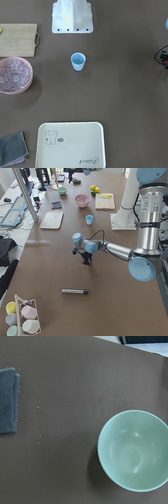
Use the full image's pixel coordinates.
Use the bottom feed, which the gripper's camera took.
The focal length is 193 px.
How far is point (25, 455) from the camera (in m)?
0.33
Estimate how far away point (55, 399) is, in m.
0.37
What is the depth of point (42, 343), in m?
0.40
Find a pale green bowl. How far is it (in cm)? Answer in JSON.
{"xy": [137, 451], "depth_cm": 35.7}
